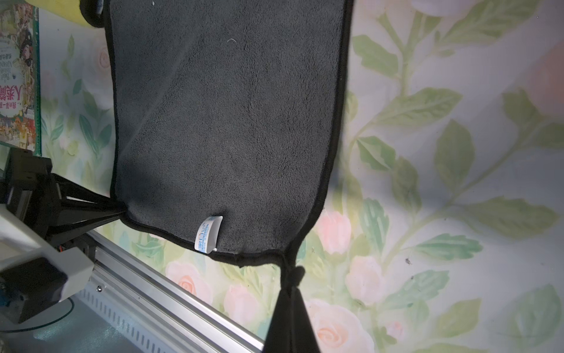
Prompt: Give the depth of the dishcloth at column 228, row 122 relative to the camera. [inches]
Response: It's about 8.3 inches away.

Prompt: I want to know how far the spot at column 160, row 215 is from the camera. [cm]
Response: 26.2 centimeters or so.

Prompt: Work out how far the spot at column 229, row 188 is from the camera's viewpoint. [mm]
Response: Somewhere near 219 millimeters.

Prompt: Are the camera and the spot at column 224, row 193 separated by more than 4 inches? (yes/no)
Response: yes

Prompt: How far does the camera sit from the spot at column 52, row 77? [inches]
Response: Depth: 12.6 inches.

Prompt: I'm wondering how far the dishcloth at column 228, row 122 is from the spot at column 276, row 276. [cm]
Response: The distance is about 16.5 centimeters.

